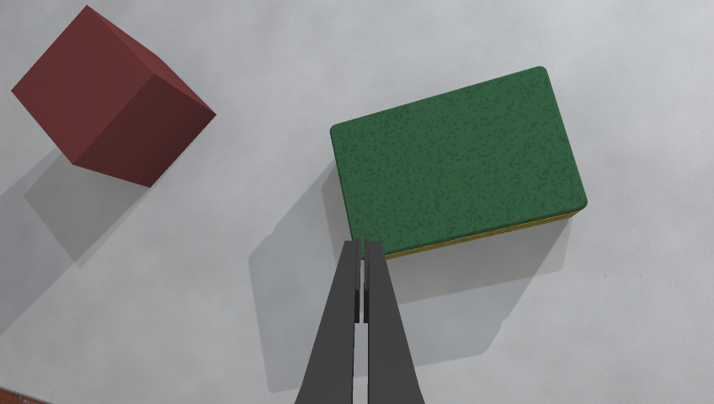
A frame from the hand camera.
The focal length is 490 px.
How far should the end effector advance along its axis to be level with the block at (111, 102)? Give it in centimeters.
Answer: about 11 centimeters
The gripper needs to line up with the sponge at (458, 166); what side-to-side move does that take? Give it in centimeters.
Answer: right: 4 centimeters
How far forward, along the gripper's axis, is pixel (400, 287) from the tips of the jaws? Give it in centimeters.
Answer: about 7 centimeters
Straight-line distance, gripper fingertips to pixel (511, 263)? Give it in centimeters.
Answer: about 12 centimeters
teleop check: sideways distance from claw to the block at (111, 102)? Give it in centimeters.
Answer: left: 12 centimeters
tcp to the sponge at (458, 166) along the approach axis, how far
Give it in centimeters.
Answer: about 8 centimeters
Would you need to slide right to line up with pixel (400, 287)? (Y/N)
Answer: Y
